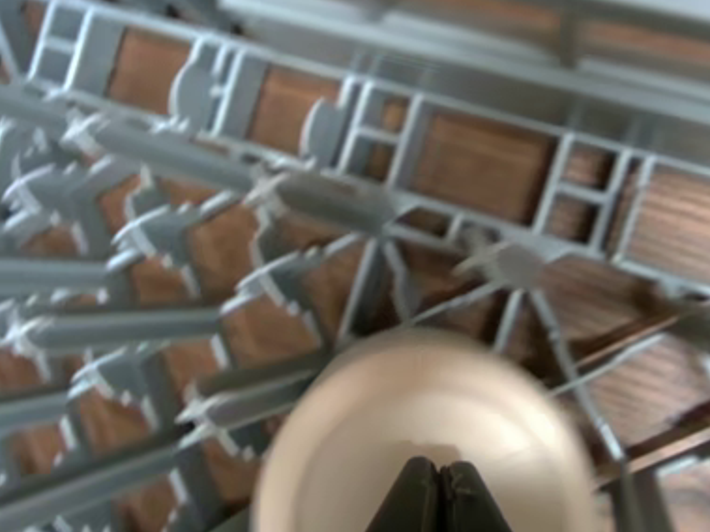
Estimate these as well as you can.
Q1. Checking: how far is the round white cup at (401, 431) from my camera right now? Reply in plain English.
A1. The round white cup at (401, 431) is at a depth of 135 millimeters.

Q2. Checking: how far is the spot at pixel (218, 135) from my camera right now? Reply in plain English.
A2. The spot at pixel (218, 135) is at a depth of 234 millimeters.

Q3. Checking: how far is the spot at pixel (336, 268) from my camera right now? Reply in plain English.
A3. The spot at pixel (336, 268) is at a depth of 226 millimeters.

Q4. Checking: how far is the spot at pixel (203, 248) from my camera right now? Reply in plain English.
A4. The spot at pixel (203, 248) is at a depth of 252 millimeters.

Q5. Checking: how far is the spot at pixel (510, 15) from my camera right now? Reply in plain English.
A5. The spot at pixel (510, 15) is at a depth of 138 millimeters.

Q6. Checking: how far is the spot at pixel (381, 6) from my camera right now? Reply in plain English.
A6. The spot at pixel (381, 6) is at a depth of 155 millimeters.

